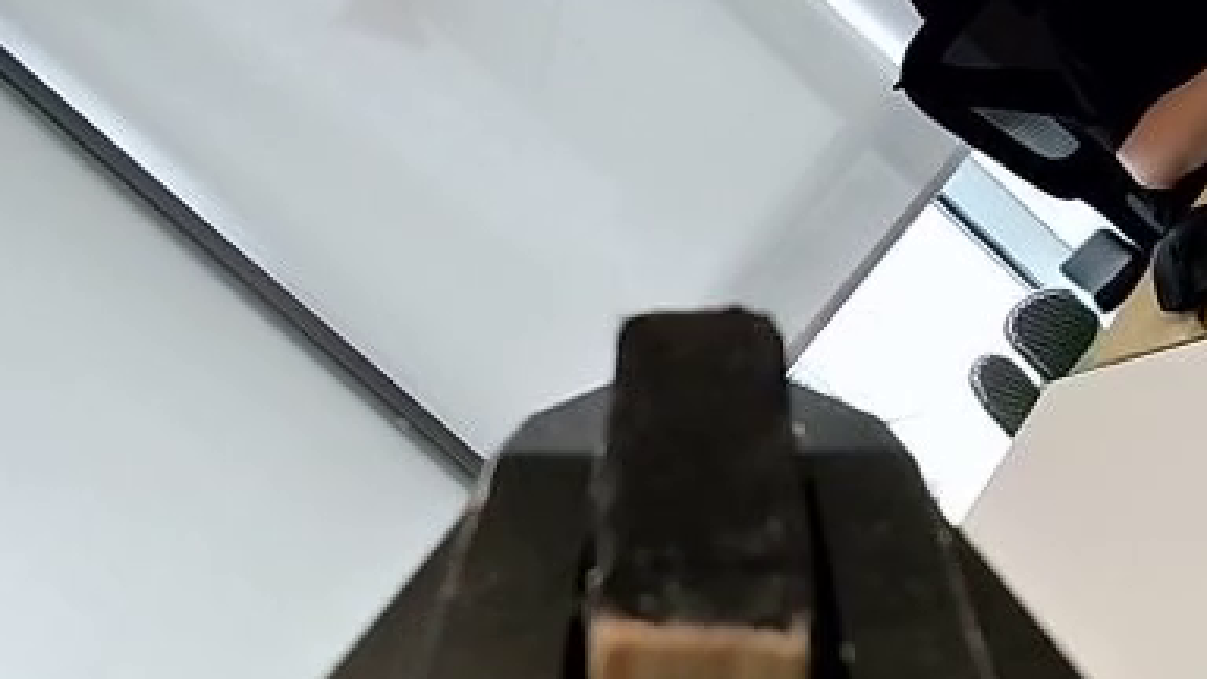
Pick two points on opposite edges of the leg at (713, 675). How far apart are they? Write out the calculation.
Actual size ~ 1.5 cm
Edges: (589, 675), (812, 675)
Size in pixels = 812 - 589 = 223 px
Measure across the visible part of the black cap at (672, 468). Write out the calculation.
Actual size ~ 1.5 cm
Edges: (601, 468), (796, 468)
Size in pixels = 796 - 601 = 195 px
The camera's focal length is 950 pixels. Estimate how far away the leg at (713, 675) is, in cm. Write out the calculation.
Distance from the camera = focal length * actual size / size in pixels = 950 * 1.5 / 223 = 6.4 cm
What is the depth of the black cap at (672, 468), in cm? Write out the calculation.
Distance from the camera = focal length * actual size / size in pixels = 950 * 1.5 / 195 = 7.3 cm
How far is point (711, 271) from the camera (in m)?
1.746
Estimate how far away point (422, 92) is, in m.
1.658
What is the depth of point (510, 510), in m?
0.076
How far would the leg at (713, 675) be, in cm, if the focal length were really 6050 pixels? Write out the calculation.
Distance from the camera = focal length * actual size / size in pixels = 6050 * 1.5 / 223 = 40.7 cm
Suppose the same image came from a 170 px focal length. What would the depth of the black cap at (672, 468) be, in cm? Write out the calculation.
Distance from the camera = focal length * actual size / size in pixels = 170 * 1.5 / 195 = 1.3 cm
